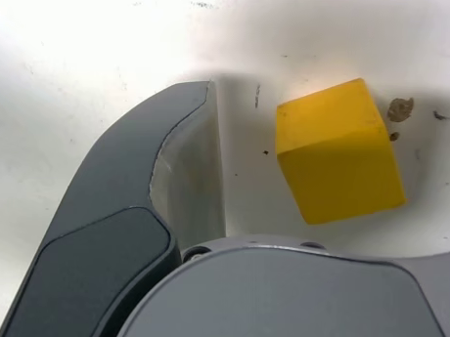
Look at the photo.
The yellow cube at (339,150) has a depth from the camera of 142 millimeters.
To grasp the yellow cube at (339,150), the gripper must open about 40 millimeters.
